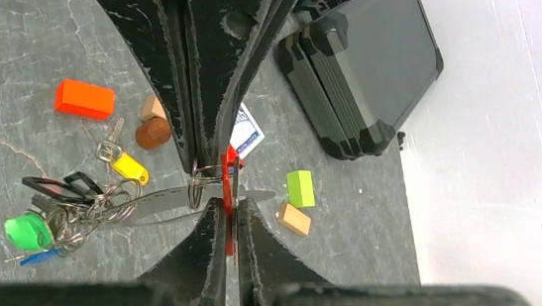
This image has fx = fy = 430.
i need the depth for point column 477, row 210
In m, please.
0.775 metres

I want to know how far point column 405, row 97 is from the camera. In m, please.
0.698 metres

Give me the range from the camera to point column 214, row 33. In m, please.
0.099 metres

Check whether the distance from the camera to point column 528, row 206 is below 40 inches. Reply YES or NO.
YES

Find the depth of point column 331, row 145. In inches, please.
26.0 inches

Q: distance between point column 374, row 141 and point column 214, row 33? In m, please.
0.544 metres

